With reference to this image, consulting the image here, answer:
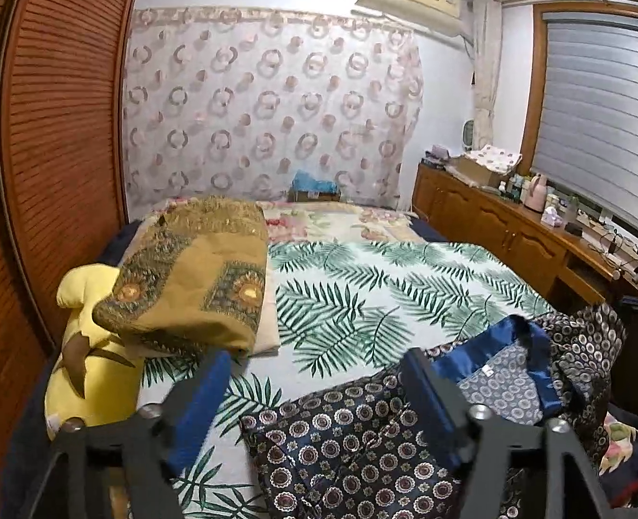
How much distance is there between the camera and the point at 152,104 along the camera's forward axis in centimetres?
161.4

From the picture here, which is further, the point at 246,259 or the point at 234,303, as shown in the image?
the point at 246,259

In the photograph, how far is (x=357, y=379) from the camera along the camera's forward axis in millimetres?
274

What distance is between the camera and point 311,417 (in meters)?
0.209

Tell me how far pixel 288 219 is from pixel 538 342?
45.33 inches

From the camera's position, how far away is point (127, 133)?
5.425 ft

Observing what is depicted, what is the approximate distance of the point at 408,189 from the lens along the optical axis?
2.315 m

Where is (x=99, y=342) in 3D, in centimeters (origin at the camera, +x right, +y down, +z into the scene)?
(-33.0, 11.9, 34.6)

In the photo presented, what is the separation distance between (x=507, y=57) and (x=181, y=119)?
95.77 inches

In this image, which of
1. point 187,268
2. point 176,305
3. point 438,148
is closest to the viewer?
point 176,305

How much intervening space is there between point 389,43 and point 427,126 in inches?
28.91

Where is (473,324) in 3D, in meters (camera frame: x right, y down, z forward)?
(0.229, 0.092, 0.391)

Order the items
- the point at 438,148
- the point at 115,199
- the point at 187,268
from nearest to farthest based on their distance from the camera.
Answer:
the point at 187,268, the point at 115,199, the point at 438,148

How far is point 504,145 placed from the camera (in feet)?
5.804

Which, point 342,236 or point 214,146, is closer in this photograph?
point 342,236

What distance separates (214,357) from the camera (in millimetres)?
99

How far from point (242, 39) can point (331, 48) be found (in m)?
0.615

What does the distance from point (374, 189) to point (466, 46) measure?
155.8 centimetres

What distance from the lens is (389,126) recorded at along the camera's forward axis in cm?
203.8

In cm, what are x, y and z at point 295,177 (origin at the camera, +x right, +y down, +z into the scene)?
(-16.5, -59.8, 210.5)

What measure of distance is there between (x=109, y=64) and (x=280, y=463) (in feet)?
4.214

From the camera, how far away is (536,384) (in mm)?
249

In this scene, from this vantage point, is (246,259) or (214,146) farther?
(214,146)
